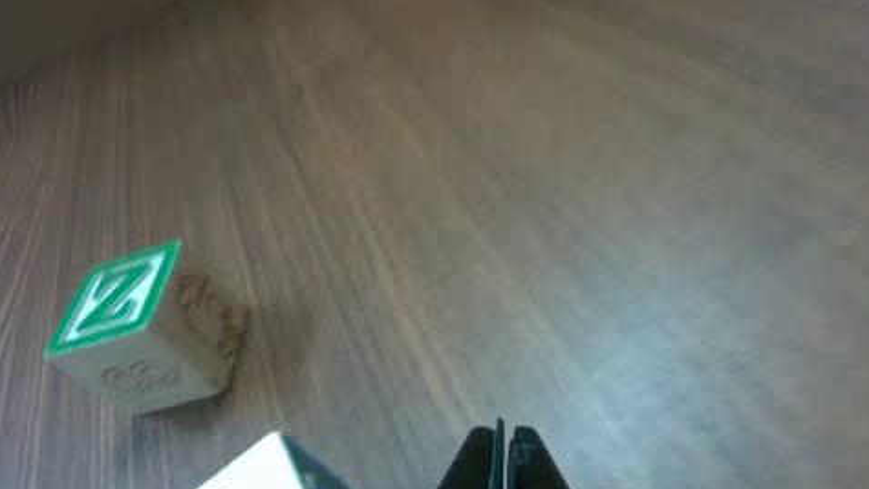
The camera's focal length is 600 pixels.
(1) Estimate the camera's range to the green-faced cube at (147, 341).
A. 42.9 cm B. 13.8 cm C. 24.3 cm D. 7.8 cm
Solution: B.
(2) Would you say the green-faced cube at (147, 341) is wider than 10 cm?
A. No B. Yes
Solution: A.
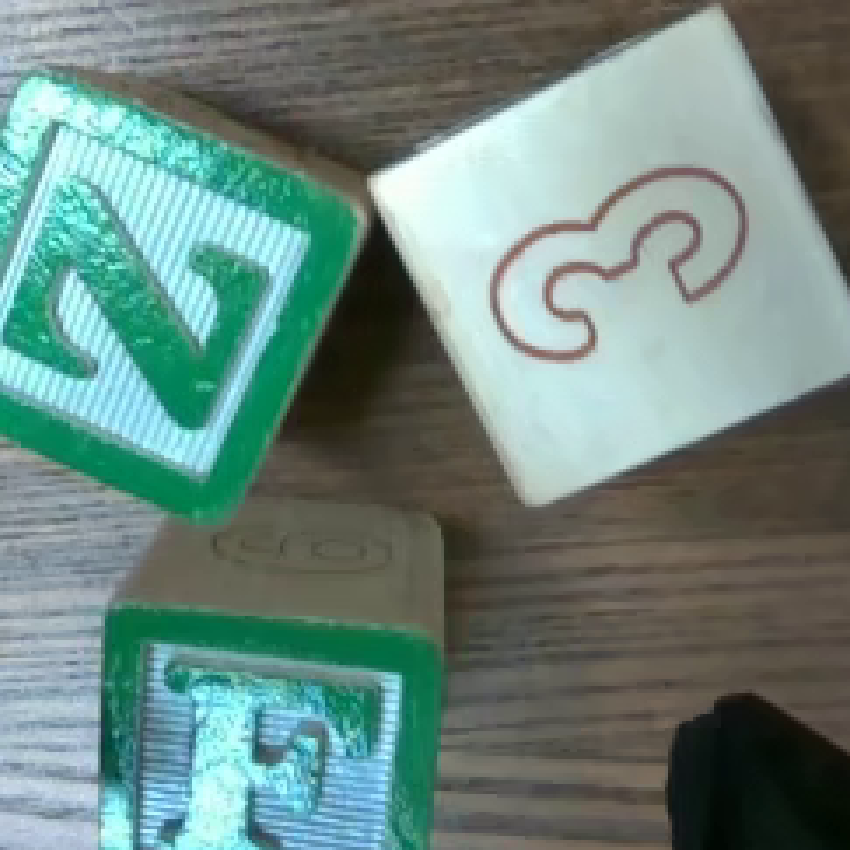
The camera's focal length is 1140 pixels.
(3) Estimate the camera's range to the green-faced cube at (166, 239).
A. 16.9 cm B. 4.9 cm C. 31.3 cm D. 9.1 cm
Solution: D.
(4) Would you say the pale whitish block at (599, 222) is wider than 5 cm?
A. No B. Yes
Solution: A.
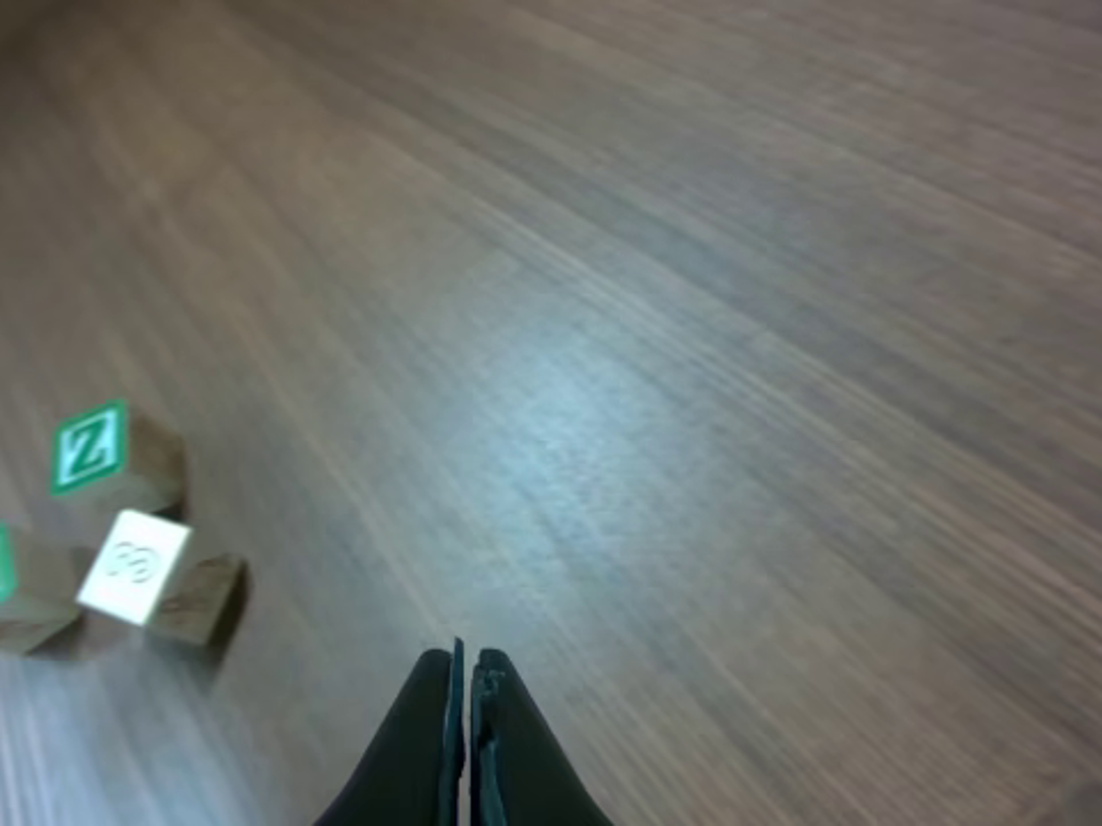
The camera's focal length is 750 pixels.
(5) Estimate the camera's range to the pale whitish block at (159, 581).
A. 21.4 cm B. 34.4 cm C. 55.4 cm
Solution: A.
